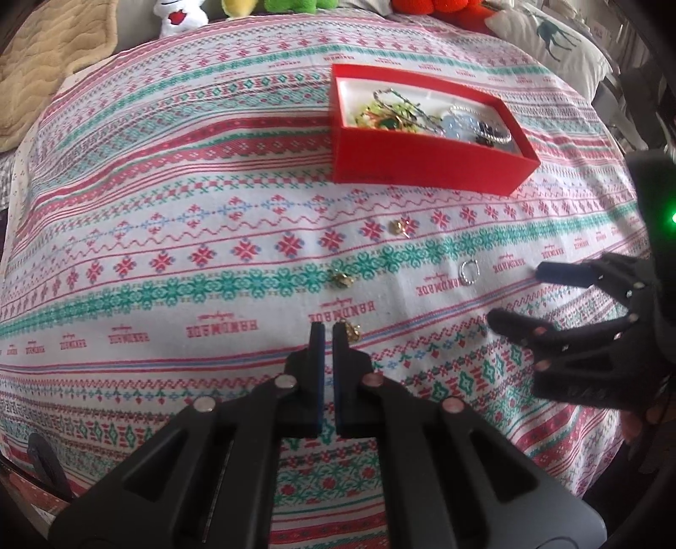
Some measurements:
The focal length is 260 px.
depth to the point at (499, 155)	15.5 centimeters
the point at (220, 430) compared to the point at (316, 157), nearer	the point at (220, 430)
the point at (301, 405) range from camera	7.2 centimeters
the point at (423, 320) depth (from camera)	15.4 centimeters
camera range to the point at (197, 357)	12.8 centimeters
camera-to-point at (114, 273) distance	13.1 centimeters
estimated 3D distance, the point at (316, 157) to the point at (423, 320)	15.2 centimeters
